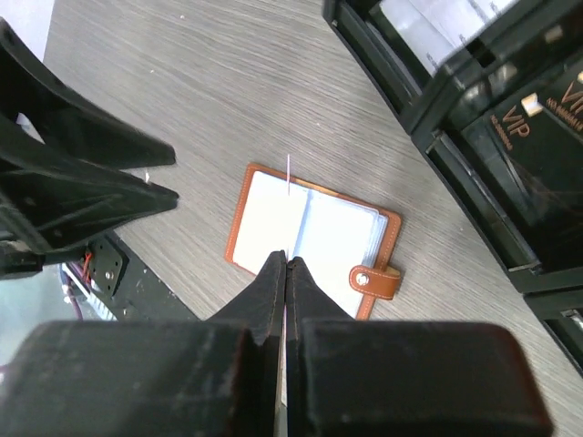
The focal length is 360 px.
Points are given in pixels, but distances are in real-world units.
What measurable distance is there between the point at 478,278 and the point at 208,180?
0.891 feet

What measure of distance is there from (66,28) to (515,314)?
654 millimetres

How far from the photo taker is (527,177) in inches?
8.80

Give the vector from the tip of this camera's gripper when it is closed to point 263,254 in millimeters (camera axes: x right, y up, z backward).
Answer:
(-25, -16, -189)

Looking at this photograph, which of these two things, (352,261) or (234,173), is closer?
(352,261)

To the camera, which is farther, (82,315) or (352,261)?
(82,315)

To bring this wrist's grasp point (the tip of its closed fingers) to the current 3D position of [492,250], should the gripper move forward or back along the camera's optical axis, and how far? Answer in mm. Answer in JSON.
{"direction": "forward", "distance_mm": 66}

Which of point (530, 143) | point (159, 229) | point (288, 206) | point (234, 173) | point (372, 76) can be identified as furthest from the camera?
point (159, 229)

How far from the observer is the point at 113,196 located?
0.216 metres

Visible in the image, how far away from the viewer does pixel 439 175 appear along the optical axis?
0.231 m

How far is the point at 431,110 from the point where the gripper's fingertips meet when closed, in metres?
0.132

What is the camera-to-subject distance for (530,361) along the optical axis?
237 millimetres

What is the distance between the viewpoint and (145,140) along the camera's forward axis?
0.785 ft

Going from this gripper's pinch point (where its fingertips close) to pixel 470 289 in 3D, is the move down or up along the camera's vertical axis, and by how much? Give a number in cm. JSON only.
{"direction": "down", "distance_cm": 3.3}

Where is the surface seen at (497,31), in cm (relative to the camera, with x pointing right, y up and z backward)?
(9.9, 9.0, -17.0)

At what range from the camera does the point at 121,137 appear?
0.737 ft

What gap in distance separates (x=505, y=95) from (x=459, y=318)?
15.6 cm

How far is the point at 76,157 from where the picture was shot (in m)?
0.209

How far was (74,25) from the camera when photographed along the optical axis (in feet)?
1.655

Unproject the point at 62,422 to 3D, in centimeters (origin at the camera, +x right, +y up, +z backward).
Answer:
(-1.9, -1.7, -2.9)

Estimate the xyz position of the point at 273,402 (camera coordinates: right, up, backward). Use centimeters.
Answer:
(-0.4, -3.4, -6.6)

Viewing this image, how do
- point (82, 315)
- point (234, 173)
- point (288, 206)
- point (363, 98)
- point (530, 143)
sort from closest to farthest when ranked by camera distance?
point (530, 143) → point (363, 98) → point (288, 206) → point (234, 173) → point (82, 315)

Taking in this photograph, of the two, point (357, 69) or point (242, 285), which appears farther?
point (242, 285)

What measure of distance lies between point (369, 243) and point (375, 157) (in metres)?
0.069

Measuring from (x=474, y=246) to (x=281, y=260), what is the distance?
17.9 centimetres

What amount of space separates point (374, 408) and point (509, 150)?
0.246 meters

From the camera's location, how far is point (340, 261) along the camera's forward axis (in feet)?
0.983
